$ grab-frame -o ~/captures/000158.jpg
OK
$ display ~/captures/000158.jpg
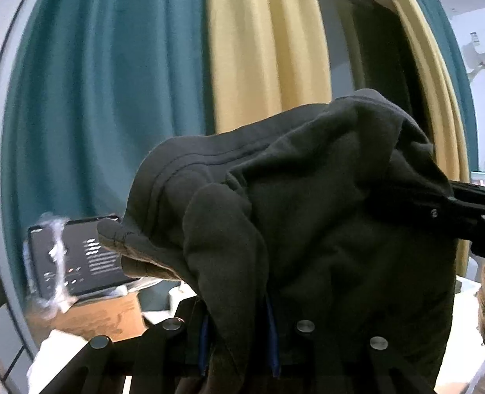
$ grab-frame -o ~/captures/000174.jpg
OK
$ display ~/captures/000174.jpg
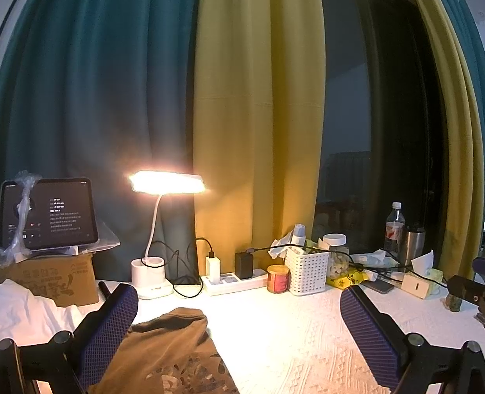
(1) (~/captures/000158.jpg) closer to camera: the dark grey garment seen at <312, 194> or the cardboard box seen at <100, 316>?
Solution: The dark grey garment.
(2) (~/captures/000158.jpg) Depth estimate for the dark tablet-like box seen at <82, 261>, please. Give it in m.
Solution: 0.381 metres.
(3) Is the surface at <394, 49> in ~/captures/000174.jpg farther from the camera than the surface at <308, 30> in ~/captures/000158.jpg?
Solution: Yes.
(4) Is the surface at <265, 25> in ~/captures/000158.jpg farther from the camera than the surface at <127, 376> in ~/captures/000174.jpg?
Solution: Yes.
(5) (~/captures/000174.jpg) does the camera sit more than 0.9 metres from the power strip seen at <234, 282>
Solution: No.
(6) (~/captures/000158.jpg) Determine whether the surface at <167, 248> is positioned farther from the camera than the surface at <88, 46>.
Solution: No.
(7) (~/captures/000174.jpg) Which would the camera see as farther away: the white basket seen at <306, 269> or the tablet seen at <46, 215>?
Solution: The white basket.
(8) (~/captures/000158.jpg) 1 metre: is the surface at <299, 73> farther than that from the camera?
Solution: No.
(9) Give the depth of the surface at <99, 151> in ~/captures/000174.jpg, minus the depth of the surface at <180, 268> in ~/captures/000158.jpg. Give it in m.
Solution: 0.391 metres.
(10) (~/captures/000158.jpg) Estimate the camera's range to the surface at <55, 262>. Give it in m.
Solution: 0.332 metres.
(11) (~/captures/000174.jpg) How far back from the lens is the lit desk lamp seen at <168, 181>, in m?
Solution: 0.446 metres.
